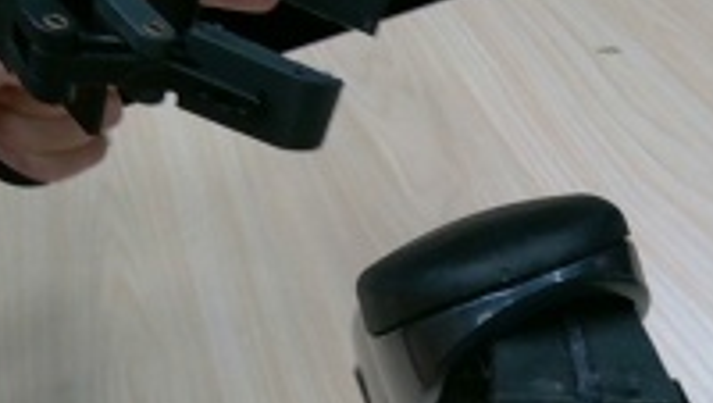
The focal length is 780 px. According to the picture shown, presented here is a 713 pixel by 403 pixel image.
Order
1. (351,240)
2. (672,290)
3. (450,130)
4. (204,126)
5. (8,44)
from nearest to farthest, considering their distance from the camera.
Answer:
1. (8,44)
2. (672,290)
3. (351,240)
4. (450,130)
5. (204,126)

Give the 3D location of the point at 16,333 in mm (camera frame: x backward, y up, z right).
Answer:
(-410, -67, -167)

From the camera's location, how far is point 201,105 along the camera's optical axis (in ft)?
0.739

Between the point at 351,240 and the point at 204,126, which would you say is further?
the point at 204,126

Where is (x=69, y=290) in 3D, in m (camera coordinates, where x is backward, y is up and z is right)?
(-0.423, -0.047, -0.145)

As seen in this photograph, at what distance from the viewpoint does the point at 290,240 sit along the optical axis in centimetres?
41.3

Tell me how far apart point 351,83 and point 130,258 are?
171mm

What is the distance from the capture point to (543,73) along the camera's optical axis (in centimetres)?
46.8

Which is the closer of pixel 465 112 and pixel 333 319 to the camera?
pixel 333 319

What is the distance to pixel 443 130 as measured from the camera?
1.478 ft

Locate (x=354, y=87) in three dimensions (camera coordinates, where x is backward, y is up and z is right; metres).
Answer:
(-0.497, 0.069, 0.001)

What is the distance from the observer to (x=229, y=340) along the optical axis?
14.72 inches

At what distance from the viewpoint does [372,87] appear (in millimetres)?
493

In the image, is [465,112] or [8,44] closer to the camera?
[8,44]

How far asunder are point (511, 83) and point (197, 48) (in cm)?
28.2

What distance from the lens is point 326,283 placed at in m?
0.386

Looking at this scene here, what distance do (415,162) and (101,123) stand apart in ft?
0.702

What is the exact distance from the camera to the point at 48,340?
40.1cm

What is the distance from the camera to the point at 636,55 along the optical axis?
1.506ft

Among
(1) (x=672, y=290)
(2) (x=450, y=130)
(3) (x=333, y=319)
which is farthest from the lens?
(2) (x=450, y=130)

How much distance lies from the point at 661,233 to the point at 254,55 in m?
0.228

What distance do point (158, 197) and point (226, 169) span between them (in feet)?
0.132

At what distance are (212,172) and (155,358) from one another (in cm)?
12.7
